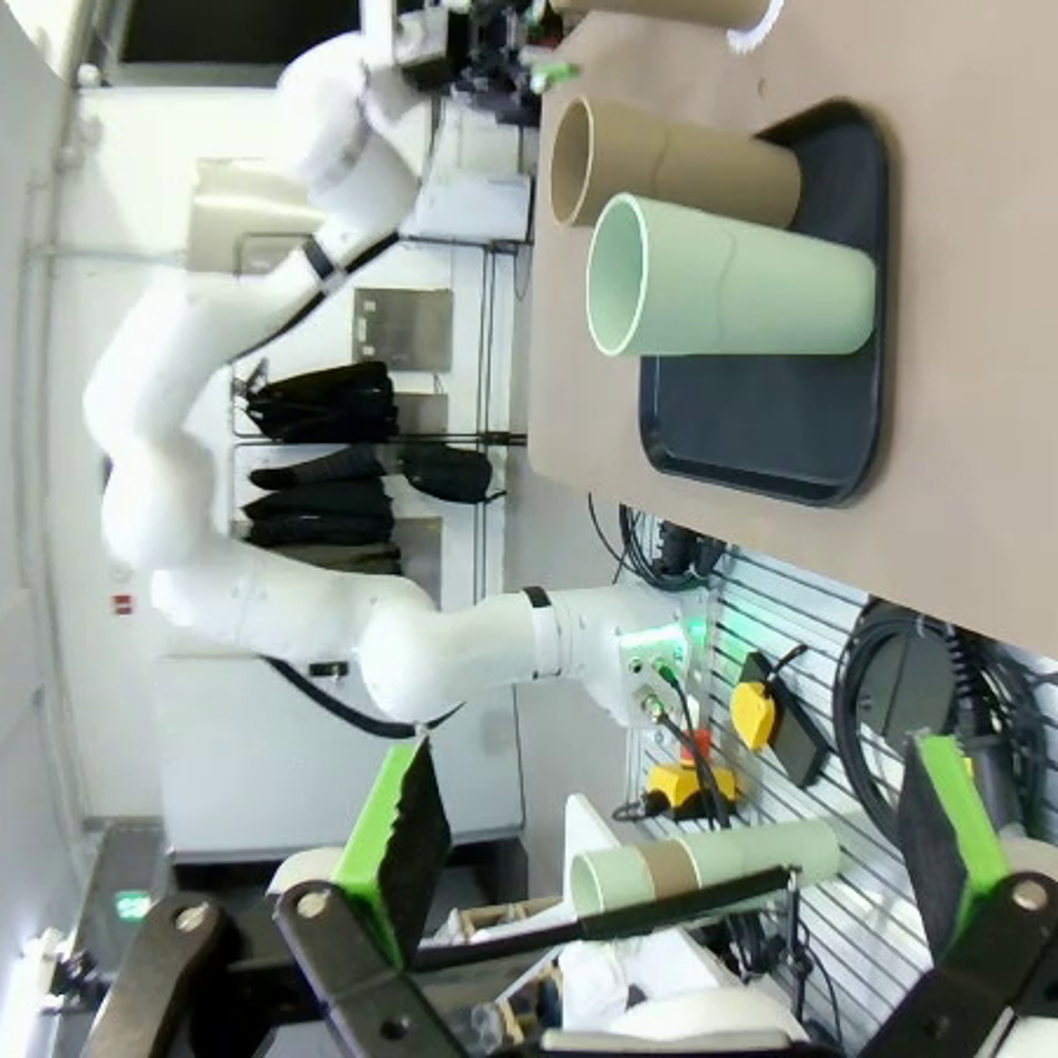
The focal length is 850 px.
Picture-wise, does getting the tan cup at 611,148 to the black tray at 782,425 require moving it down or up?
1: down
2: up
1
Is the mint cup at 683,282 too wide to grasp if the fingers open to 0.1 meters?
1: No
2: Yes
1
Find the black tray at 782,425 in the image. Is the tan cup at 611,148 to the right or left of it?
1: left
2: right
1
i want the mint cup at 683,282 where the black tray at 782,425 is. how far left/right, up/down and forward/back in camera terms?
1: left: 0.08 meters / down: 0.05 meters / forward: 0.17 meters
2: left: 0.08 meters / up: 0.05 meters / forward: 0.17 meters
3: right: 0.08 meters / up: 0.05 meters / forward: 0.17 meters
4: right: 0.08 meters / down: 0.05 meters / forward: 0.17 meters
4
